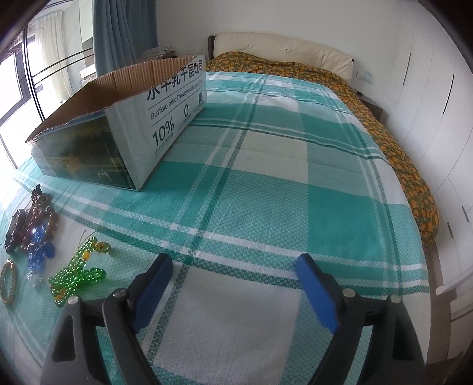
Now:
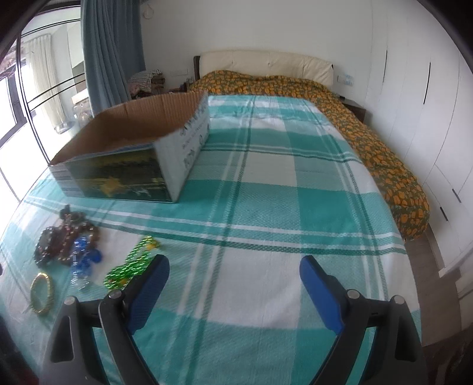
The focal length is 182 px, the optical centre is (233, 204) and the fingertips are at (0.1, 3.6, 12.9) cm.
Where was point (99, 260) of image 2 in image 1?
[52, 255]
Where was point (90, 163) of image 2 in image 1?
[52, 138]
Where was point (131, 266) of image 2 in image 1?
[71, 274]
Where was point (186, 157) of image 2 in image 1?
[158, 131]
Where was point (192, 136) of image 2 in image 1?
[169, 104]
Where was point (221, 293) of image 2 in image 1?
[175, 333]
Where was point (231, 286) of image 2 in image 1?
[189, 326]
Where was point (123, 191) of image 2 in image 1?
[85, 173]
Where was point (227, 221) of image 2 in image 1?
[200, 225]
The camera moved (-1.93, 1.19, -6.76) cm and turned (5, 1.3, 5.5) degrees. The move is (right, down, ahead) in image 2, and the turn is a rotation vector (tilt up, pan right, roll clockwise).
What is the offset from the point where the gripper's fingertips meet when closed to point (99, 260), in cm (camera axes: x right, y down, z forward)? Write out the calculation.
Same point in image 1: (52, 255)
Lens distortion: too large to triangulate
Depth ≈ 16.5 cm
Right of the camera ≈ -15.9 cm
Down from the camera ≈ 6.6 cm
From the fingertips = (right, down, depth) - fingertips = (-15.9, 6.6, 16.5) - (0.1, 3.6, 12.9) = (-16.0, 3.0, 3.6) cm
Is that point where the fingertips would close? no
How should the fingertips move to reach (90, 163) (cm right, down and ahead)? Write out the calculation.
Same point in image 1: (52, 138)
Lens distortion: too large to triangulate
Depth ≈ 18.1 cm
Right of the camera ≈ -19.0 cm
Down from the camera ≈ -5.5 cm
From the fingertips = (right, down, depth) - fingertips = (-19.0, -5.5, 18.1) - (0.1, 3.6, 12.9) = (-19.1, -9.1, 5.2) cm
Is that point where the fingertips would close? no
